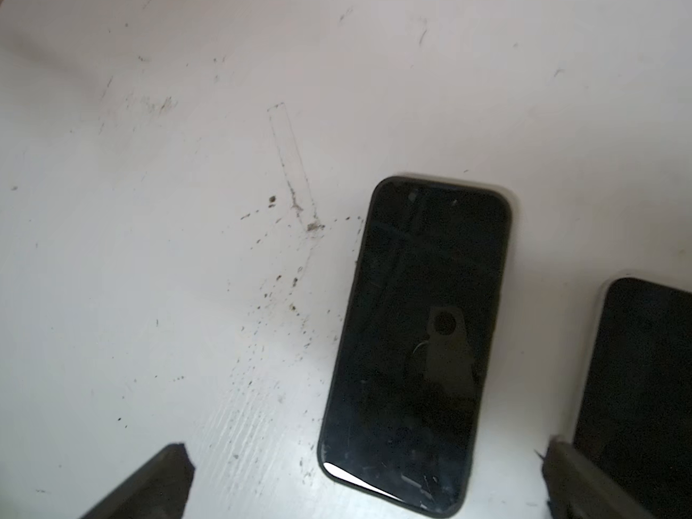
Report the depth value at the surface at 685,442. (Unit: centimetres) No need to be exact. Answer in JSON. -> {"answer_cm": 14}
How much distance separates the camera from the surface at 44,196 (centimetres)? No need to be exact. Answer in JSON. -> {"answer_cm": 27}
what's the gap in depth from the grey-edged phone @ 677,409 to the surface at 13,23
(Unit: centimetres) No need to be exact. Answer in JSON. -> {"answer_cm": 17}
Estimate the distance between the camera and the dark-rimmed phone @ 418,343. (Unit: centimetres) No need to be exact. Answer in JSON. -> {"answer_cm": 18}
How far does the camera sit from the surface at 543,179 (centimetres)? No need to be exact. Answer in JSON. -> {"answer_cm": 19}
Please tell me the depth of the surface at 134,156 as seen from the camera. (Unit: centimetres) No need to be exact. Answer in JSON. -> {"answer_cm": 26}
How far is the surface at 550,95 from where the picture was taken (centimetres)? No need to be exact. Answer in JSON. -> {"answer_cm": 19}
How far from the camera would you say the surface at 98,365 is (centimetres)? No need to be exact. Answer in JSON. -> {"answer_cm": 23}
